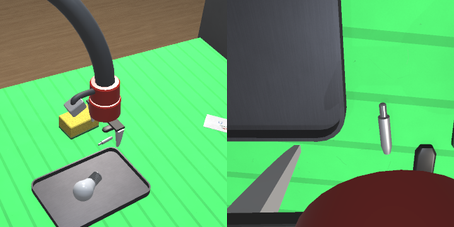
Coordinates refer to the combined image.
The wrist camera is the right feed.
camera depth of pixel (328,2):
14 centimeters.
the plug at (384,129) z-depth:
16 centimeters.
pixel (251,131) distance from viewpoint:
18 centimeters.
